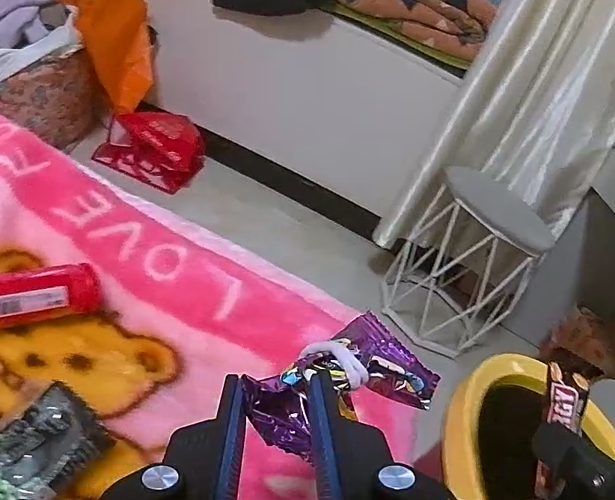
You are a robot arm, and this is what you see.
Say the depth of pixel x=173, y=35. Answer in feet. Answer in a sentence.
That's 4.8ft.
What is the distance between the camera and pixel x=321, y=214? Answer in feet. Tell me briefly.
5.4ft or so.
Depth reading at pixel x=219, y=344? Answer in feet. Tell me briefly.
Roughly 1.0ft.
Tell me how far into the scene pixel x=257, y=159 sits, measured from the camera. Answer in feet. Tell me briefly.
5.3ft from the camera.
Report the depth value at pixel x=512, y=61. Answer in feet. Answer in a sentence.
It's about 3.6ft away.
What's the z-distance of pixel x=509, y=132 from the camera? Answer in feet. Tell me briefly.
Roughly 4.1ft.
